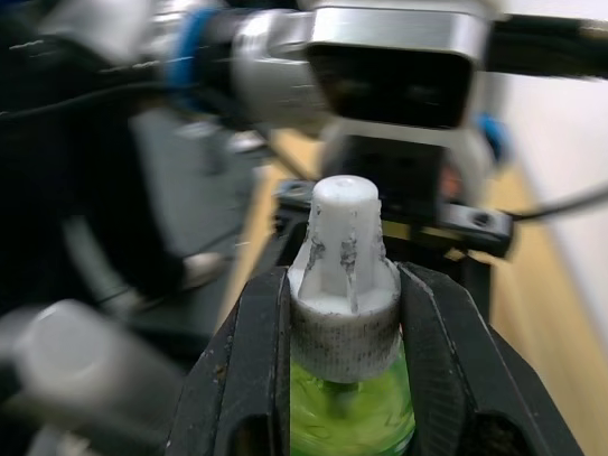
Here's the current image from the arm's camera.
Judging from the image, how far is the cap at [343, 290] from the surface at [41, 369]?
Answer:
35.9 centimeters.
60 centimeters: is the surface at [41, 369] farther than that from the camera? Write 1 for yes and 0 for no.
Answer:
0
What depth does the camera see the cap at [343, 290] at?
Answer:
8.9 centimeters.
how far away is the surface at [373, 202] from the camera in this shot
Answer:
8.6 centimeters.
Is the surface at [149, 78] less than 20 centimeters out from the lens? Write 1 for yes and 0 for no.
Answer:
0
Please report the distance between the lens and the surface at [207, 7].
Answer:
24.3 centimeters.
